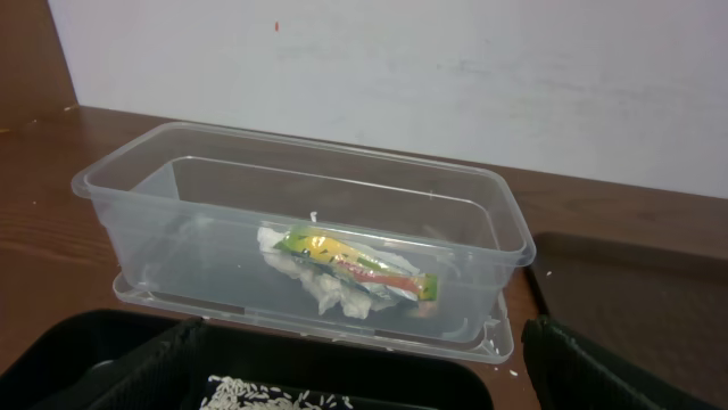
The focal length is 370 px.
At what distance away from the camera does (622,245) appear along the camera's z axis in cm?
44.5

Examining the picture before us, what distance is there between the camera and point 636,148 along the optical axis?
1.906ft

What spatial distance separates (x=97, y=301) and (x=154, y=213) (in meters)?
0.116

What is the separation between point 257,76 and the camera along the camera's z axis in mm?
583

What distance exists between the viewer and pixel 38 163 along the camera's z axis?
1.532 feet

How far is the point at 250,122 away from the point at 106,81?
25.0 centimetres

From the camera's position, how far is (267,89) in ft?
1.941

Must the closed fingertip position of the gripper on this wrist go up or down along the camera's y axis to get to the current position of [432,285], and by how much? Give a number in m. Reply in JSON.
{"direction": "down", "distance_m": 0.024}

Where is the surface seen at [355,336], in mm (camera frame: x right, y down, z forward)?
(-9, 103, 291)

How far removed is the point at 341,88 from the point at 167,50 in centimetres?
28.0

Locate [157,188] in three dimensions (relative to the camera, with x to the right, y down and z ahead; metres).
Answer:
(-0.191, -0.016, 0.335)

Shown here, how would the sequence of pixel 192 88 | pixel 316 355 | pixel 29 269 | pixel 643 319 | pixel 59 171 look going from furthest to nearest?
pixel 192 88 → pixel 59 171 → pixel 643 319 → pixel 29 269 → pixel 316 355

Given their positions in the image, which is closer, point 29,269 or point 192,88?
point 29,269

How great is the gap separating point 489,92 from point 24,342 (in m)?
0.590

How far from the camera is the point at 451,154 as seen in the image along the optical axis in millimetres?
618

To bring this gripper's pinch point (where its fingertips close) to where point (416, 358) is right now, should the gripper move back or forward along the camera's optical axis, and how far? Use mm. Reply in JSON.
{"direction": "forward", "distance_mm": 143}

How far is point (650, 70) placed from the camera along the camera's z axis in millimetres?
522

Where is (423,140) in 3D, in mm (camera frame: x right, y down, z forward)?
(93, -107, 609)

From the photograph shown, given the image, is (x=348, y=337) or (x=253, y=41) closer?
(x=348, y=337)

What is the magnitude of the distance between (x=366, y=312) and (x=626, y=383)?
236 mm

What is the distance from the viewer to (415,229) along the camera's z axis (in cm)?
39.0

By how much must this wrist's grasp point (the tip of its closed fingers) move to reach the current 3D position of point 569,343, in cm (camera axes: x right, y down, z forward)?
(4.4, -0.5, -1.8)

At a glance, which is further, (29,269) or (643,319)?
(643,319)

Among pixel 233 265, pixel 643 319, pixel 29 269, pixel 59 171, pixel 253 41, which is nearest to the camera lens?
pixel 233 265

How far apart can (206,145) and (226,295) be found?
0.496 feet

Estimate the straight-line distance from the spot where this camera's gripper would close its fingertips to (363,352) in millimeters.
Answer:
156

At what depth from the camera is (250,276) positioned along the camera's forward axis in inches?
11.16
